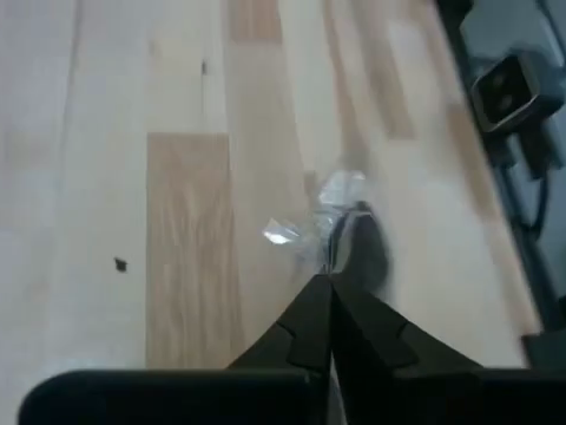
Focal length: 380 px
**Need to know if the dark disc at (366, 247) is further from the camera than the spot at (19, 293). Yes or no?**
yes

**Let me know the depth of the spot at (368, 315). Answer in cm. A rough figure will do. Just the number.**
8

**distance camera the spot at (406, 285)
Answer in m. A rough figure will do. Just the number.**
0.23

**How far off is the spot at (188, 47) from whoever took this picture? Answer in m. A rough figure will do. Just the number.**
0.25

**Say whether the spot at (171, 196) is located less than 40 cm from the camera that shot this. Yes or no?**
yes

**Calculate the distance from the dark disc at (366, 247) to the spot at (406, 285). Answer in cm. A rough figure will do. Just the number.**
3

